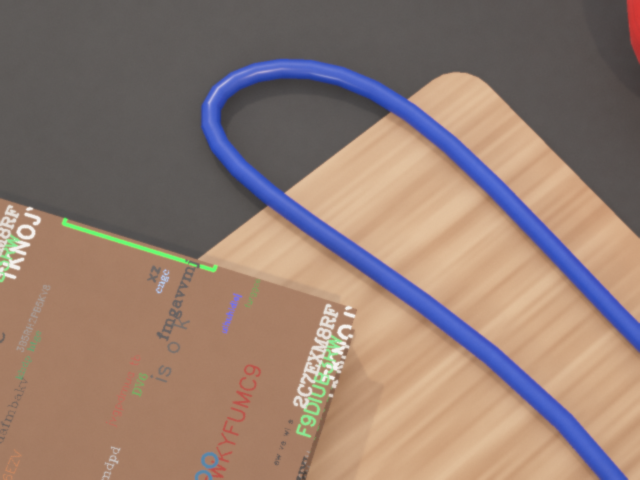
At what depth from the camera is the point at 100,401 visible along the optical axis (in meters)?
0.329

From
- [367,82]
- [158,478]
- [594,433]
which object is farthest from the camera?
[367,82]

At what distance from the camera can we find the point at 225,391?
33.0 cm

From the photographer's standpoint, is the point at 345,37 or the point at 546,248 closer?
the point at 546,248

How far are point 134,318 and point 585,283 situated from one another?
11.9cm

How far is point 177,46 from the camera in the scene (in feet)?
1.267

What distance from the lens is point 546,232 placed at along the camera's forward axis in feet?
1.180

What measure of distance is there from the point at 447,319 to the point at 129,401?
3.35 inches

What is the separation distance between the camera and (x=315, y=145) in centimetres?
37.5

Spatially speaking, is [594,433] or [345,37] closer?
[594,433]

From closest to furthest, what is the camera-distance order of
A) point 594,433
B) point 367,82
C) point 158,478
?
point 158,478 → point 594,433 → point 367,82

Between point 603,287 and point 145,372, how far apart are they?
0.401ft

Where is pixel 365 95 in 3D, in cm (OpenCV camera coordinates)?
(1.3, -4.1, 37.7)

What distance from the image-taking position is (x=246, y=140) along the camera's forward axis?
1.233ft

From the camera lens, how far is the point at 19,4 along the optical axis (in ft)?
1.282

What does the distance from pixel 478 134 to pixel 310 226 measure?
0.056 m

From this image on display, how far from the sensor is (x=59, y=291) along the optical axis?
33.9 cm

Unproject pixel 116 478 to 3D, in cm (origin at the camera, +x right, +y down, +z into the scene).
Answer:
(-4.9, 5.7, 32.2)

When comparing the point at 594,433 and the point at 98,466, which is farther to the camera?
the point at 594,433

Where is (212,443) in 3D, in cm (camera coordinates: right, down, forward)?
(-2.6, 4.9, 32.5)

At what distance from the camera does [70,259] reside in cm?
34.2

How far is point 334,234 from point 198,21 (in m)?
0.079
